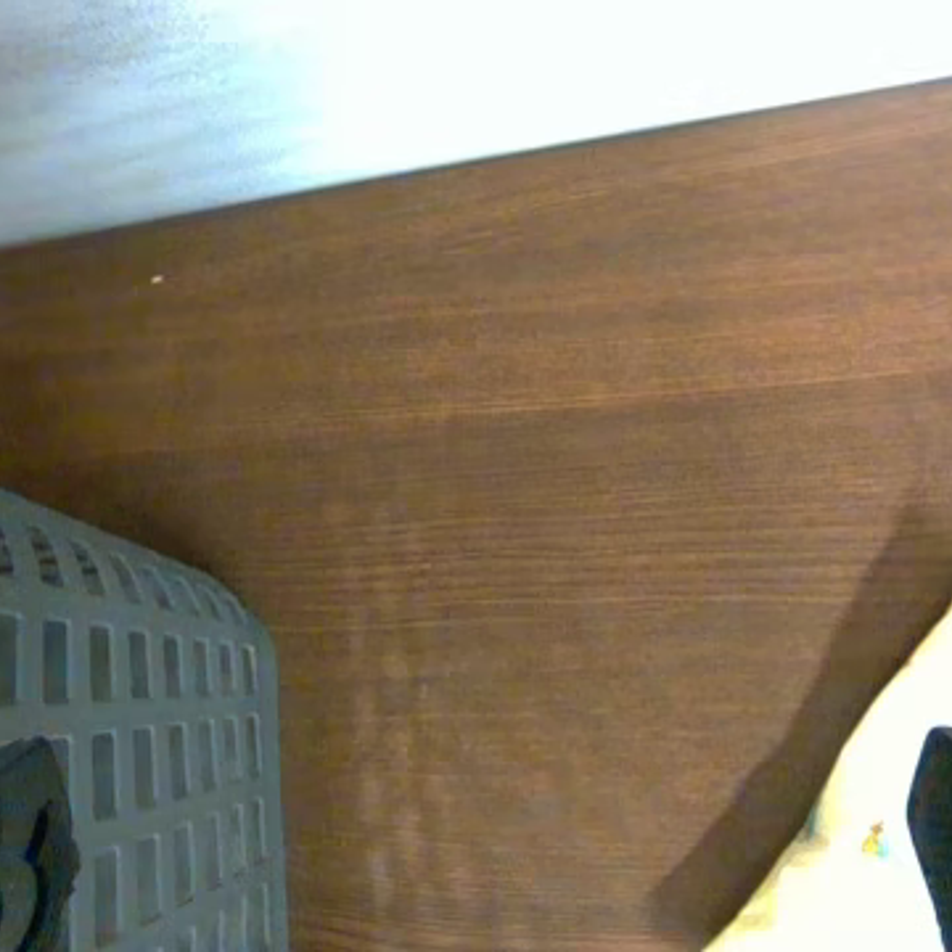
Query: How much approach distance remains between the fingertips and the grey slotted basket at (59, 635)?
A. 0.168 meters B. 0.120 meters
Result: A. 0.168 meters
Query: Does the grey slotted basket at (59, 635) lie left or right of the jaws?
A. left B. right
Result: A. left
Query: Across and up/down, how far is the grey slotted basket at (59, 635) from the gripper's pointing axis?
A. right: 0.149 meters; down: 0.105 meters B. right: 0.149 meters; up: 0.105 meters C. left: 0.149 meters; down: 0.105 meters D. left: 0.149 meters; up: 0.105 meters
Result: C. left: 0.149 meters; down: 0.105 meters
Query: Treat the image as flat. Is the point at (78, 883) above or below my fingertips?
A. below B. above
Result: A. below
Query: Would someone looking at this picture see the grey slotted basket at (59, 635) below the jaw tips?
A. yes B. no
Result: B. no
